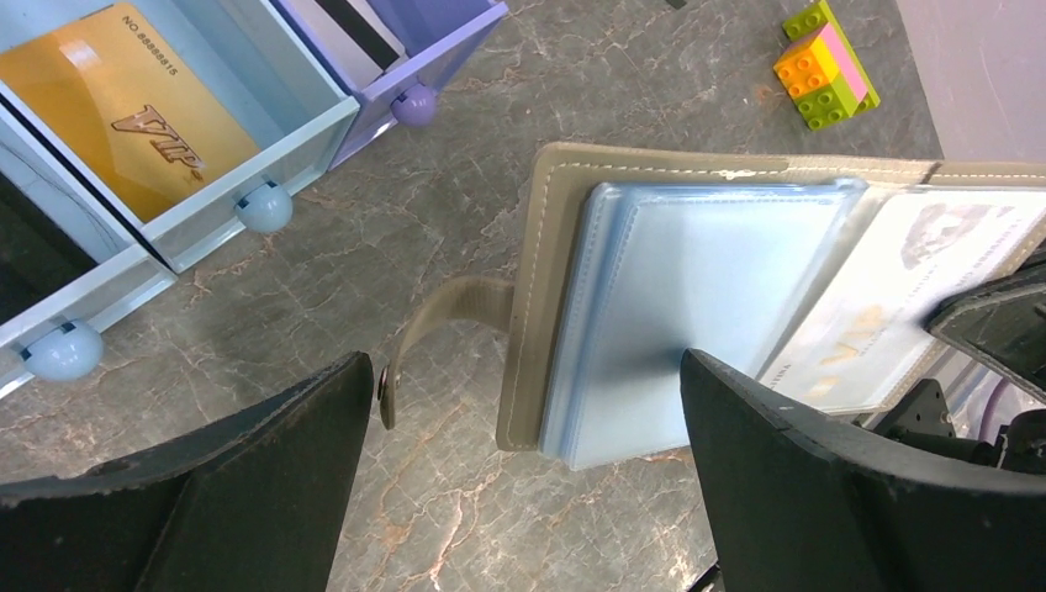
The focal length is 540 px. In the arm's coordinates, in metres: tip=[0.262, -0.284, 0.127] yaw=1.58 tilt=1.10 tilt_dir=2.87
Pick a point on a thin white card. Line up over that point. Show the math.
Thin white card: at (946, 233)
Spot straight below the gripper: (524, 364)
Gap right in the image ≈ 0.095 m
Gap up in the image ≈ 0.033 m
Image right, in the arm's axes = (cos(yaw), sin(yaw)) = (cos(1.58), sin(1.58)) = (-0.009, 1.000)
Image up, in the arm's axes = (-sin(yaw), cos(yaw)) = (-1.000, -0.009)
Move = gap right × image right + gap up × image up = 0.095 × (-0.009, 1.000) + 0.033 × (-1.000, -0.009) = (-0.034, 0.095) m
New position = tip + move = (0.262, -0.284) + (-0.034, 0.095) = (0.228, -0.189) m
Length of the move = √((-0.034)² + 0.095²) = 0.101 m
Lined up before moving (within 0.02 m)? 0.101 ≥ 0.02, so no
